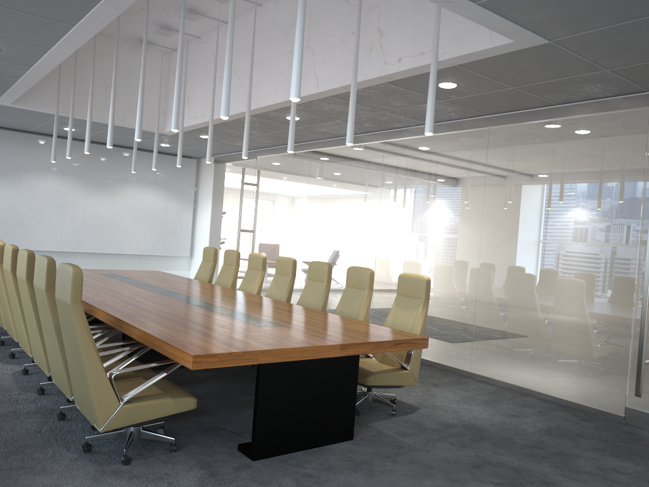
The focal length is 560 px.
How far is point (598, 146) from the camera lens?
20.7ft

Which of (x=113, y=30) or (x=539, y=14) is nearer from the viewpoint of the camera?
(x=539, y=14)

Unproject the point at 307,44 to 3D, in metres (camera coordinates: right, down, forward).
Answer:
(-0.22, -2.52, 7.13)

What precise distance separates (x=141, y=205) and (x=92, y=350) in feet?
33.5

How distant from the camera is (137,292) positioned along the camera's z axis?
6821 millimetres

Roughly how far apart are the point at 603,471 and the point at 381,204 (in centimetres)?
528

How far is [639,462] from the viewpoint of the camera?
15.9ft

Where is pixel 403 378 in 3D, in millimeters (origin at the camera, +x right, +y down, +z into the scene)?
(795, 1362, 5659)

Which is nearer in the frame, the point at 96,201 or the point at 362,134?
the point at 362,134

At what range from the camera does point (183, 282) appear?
8.39 m

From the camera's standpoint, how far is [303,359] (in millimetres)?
4240

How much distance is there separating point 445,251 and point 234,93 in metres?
3.97

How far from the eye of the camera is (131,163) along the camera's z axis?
43.8 ft

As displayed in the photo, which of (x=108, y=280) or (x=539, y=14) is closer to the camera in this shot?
(x=539, y=14)

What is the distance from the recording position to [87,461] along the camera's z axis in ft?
13.2

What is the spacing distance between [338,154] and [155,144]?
312 centimetres

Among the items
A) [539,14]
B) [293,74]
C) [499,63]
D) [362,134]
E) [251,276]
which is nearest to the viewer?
[293,74]

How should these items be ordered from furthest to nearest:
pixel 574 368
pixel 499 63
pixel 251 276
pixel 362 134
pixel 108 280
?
pixel 362 134 > pixel 251 276 > pixel 108 280 > pixel 574 368 > pixel 499 63

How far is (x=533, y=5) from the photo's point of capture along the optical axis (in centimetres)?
404

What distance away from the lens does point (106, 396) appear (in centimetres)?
389

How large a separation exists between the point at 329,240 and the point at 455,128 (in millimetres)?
3186

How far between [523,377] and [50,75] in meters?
8.74

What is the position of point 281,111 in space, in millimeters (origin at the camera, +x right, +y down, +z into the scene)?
(-630, -1918, 8160)
